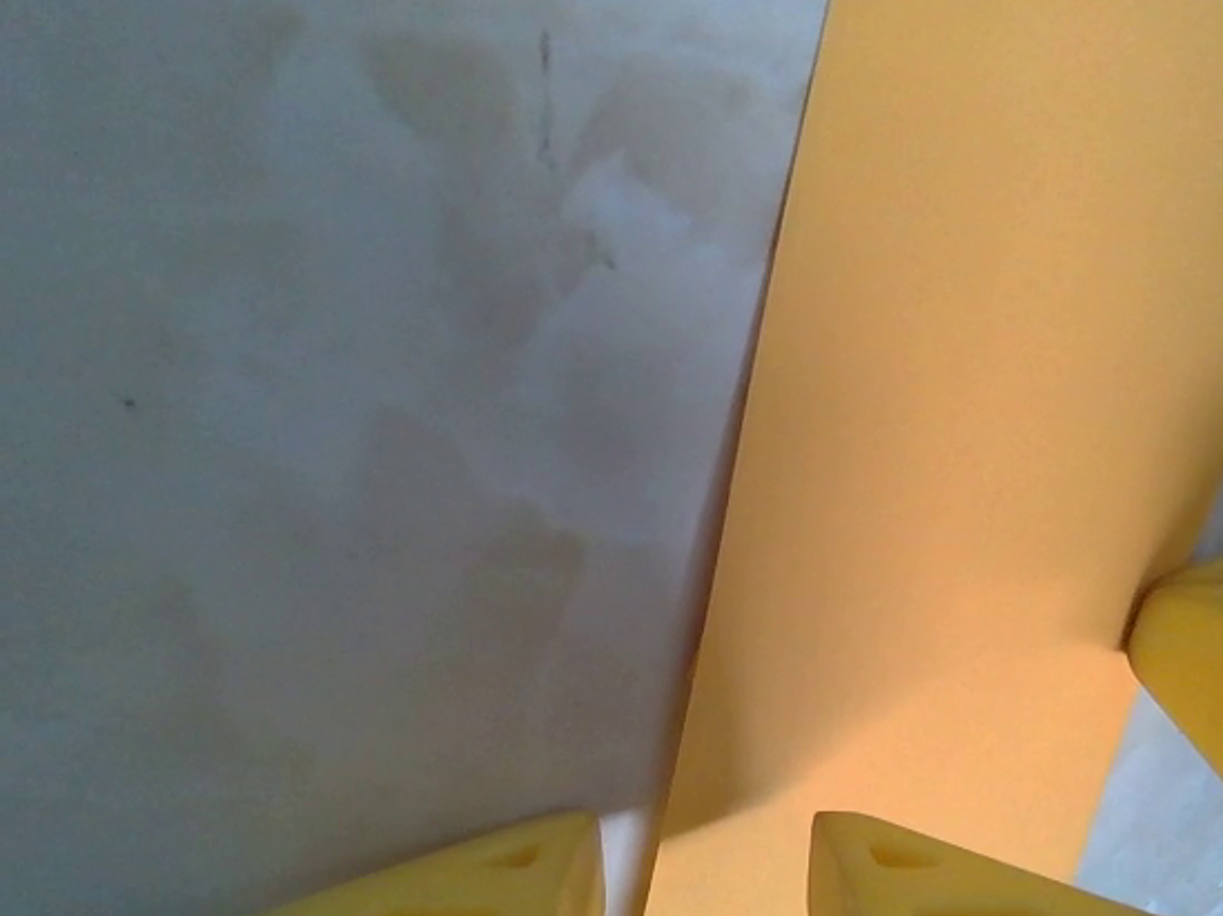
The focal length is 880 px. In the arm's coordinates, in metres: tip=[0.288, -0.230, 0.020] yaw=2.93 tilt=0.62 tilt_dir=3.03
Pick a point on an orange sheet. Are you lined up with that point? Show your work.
Orange sheet: pixel (1065, 201)
Where the gripper would land if lowered vertically: (673, 820)
Error right in the picture ≈ 0.052 m
Error up in the picture ≈ 0.064 m
Picture right, in the arm's axes = (cos(yaw), sin(yaw)) = (cos(2.93), sin(2.93)) = (-0.978, 0.210)
Picture up, in the arm's axes = (-sin(yaw), cos(yaw)) = (-0.210, -0.978)
Move = error right · picture right + error up · picture up = 0.052 · (-0.978, 0.210) + 0.064 · (-0.210, -0.978) = (-0.064, -0.052) m
Goal = tip + move = (0.288, -0.230) + (-0.064, -0.052) = (0.224, -0.282) m
Distance to move = √((-0.064)² + (-0.052)²) = 0.082 m
Lined up (within 0.02 m)? 0.082 ≥ 0.02, so no
